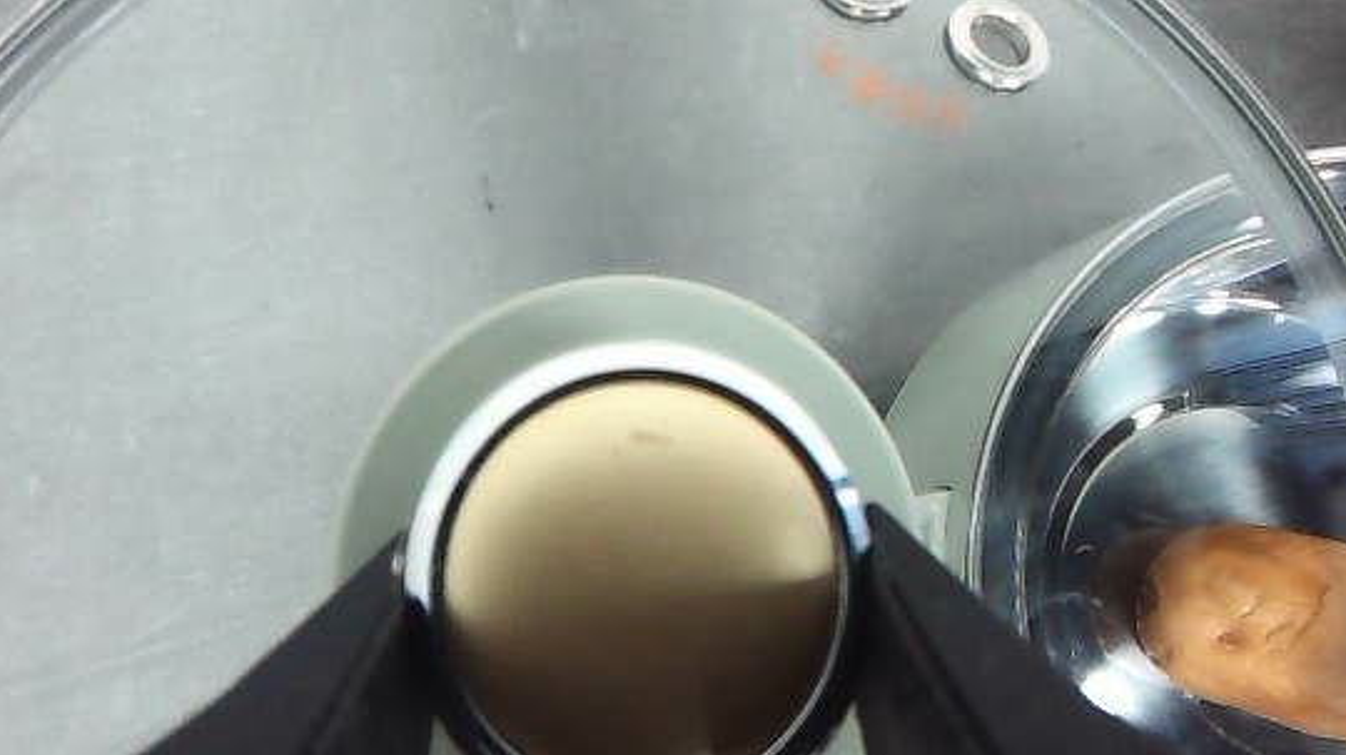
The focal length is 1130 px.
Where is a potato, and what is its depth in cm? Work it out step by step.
Location: (1257, 614)
Endpoints: (1249, 711), (1285, 532)
Size in pixels = √((1285 - 1249)² + (711 - 532)²) = 183 px
Physical size ≈ 5.1 cm
Distance = focal length × physical size / size in pixels = 1130 × 5.1 / 183 = 31.5 cm
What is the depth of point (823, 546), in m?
0.107
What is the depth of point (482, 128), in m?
0.439
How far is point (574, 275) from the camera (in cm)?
43.0
